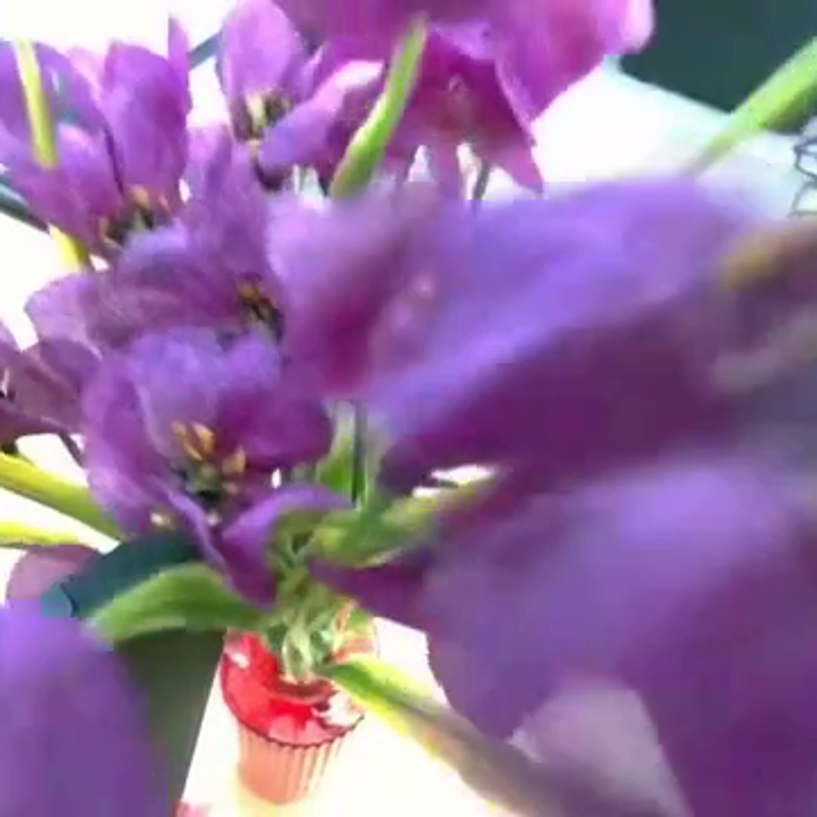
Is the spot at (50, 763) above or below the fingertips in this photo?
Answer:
below
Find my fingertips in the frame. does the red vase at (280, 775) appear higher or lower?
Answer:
lower
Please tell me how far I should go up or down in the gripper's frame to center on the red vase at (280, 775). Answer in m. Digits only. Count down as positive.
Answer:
0.163
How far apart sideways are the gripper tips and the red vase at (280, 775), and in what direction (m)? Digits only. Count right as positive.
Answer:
-0.041
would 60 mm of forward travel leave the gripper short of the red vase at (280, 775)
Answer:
yes
